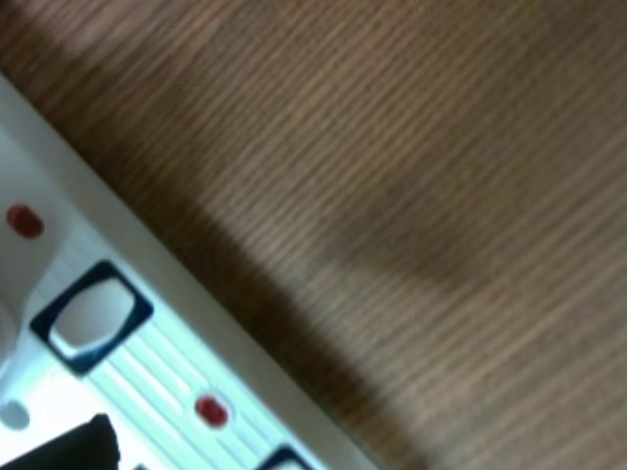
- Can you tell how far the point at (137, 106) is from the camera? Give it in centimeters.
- ~14.3 centimeters.
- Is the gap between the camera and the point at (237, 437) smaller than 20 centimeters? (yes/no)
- Yes.
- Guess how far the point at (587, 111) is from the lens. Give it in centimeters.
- ~12.1 centimeters.
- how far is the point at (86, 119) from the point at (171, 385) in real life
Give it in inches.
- ~2.5 inches.
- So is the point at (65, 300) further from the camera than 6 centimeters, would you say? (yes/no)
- Yes.
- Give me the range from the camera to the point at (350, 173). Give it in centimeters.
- ~13.5 centimeters.
